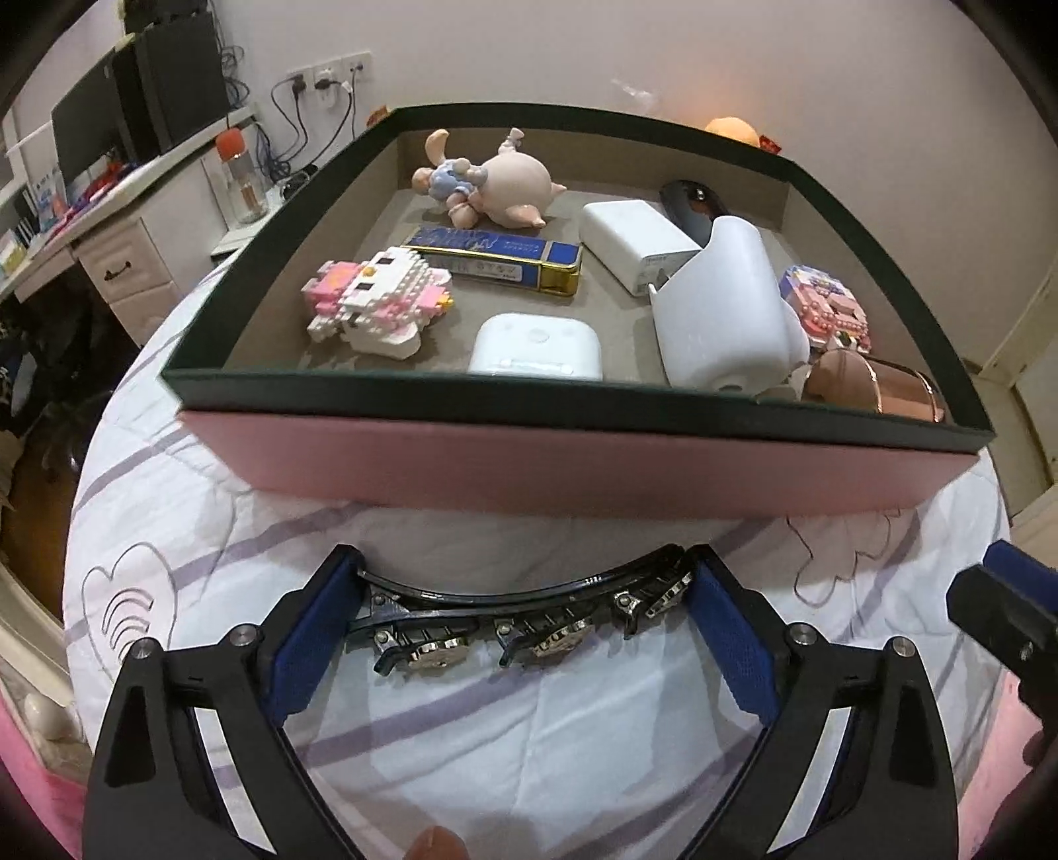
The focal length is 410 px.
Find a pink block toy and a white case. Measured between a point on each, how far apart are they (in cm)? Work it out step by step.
Pink block toy: pixel (377, 301), depth ~ 12.4 cm
White case: pixel (536, 348), depth ~ 12.1 cm
Difference in the image plane ~ 5.5 cm
Depth difference = 12.4 - 12.1 = 0.3 cm
Straight-line distance = sqrt(difference in the image plane**2 + depth difference**2) = sqrt(5.5**2 + 0.3**2) = 5.5 cm
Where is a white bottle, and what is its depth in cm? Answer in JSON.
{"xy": [721, 311], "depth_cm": 10.8}
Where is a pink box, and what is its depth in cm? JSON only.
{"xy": [563, 464], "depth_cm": 8.9}
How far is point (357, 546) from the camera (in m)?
0.11
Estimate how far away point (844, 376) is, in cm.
10.6
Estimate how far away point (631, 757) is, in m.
0.08
